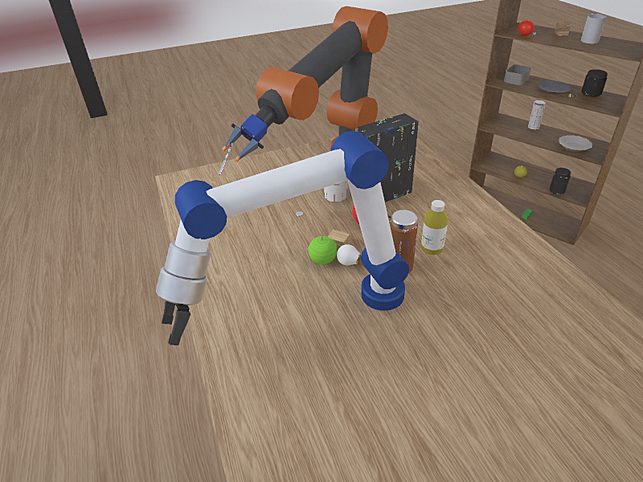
Operator: Quick one: depth of pixel <542, 113>?
A. 119 centimetres
B. 919 centimetres
C. 465 centimetres
D. 236 centimetres
Robot: D
Operator: Quick one: depth of the jar seen at <404, 234>?
A. 330 centimetres
B. 108 centimetres
C. 188 centimetres
D. 61 centimetres
Robot: B
Operator: Quick one: depth of pixel <600, 182>?
A. 151 centimetres
B. 348 centimetres
C. 229 centimetres
Robot: C
Operator: Quick one: depth of the bulb seen at <349, 255>?
A. 116 centimetres
B. 170 centimetres
Robot: A
Operator: Quick one: depth of the block seen at <340, 238>?
A. 122 centimetres
B. 204 centimetres
Robot: A
Operator: Quick one: depth of the bottle seen at <435, 229>?
A. 55 centimetres
B. 243 centimetres
C. 116 centimetres
D. 507 centimetres
Robot: C
Operator: Say how far the jar seen at <404, 234> is from pixel <448, 331>.
A. 49 centimetres
B. 22 centimetres
Robot: B
Operator: Report the depth value at pixel <341, 245>.
A. 260 centimetres
B. 122 centimetres
Robot: B
